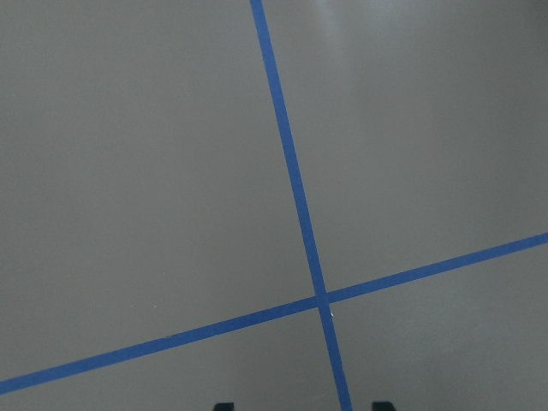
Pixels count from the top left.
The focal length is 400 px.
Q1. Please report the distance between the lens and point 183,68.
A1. 33.4 cm.

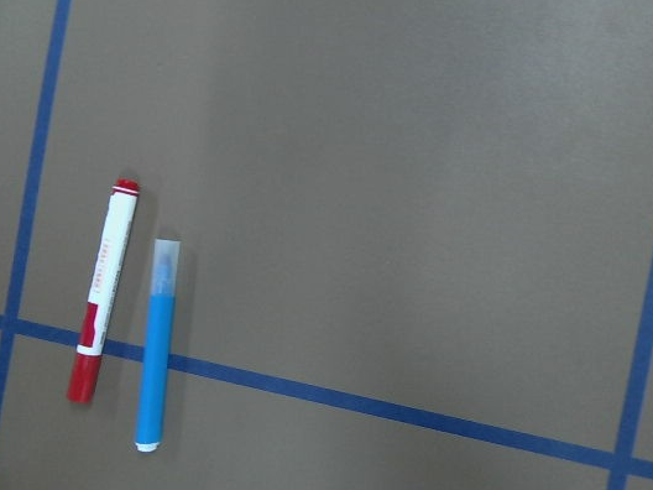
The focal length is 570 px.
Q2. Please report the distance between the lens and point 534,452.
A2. 32.7 cm.

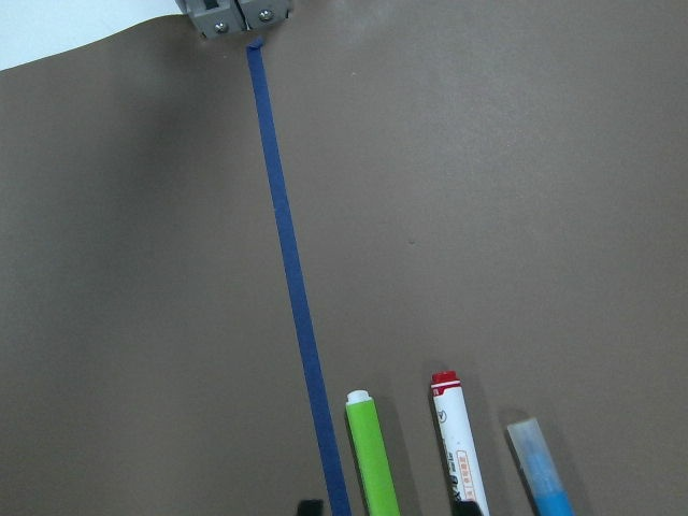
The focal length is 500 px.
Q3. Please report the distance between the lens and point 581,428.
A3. 26.2 cm.

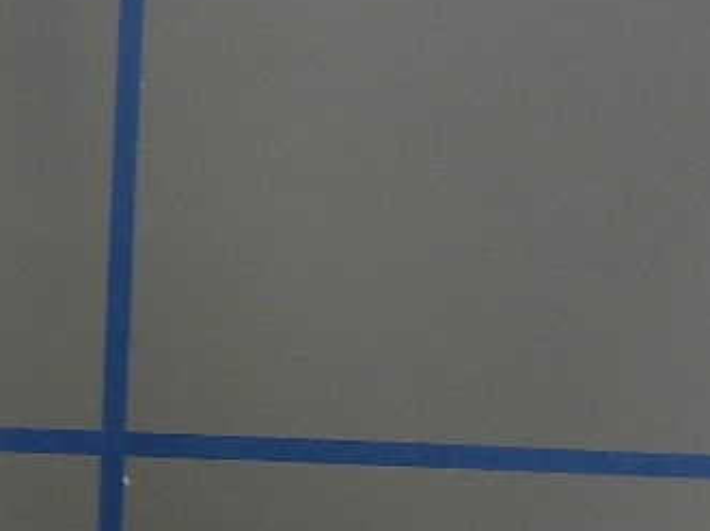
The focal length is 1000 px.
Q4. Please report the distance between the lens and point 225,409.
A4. 41.6 cm.

